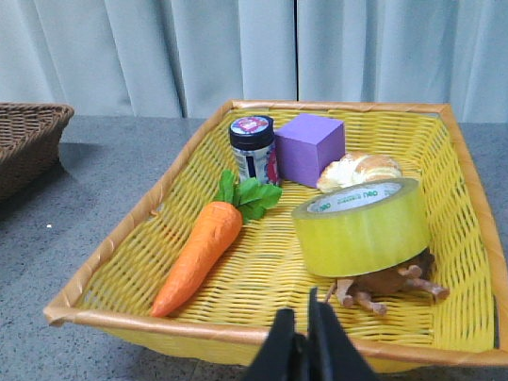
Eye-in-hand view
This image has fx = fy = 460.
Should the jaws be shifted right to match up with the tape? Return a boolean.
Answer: True
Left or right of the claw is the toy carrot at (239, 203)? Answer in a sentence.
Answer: The side of the gripper that the toy carrot is on is the left.
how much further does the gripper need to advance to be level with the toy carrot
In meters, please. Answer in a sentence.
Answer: Along the gripper's pointing direction, the toy carrot lies ahead of the fingertips by 0.349m.
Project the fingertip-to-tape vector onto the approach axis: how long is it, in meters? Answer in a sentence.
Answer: The axial distance from the jaws to the tape is 0.221m.
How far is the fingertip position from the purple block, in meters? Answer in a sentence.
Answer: The purple block sits 0.401m from the gripper's fingertips.
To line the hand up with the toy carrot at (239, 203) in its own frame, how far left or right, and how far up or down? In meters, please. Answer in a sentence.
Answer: The in-plane displacement from the gripper axis to the toy carrot at (239, 203) amounts to 0.064m left and 0.083m down.
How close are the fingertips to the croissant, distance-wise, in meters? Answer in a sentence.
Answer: The gap between the jaw tips and the croissant is about 0.384m.
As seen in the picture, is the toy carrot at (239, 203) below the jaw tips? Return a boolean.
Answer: False.
